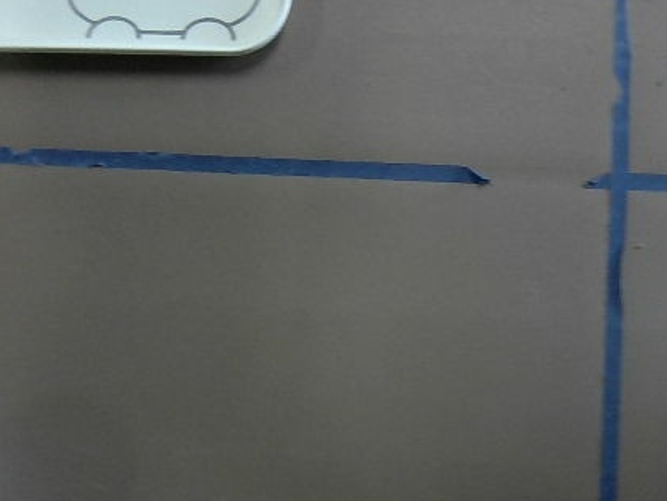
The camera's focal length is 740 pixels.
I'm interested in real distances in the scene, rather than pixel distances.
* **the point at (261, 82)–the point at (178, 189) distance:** 7.8 cm
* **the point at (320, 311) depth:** 41.6 cm
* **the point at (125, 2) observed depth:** 43.5 cm
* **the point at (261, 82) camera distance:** 43.0 cm
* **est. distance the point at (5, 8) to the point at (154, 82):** 9.8 cm
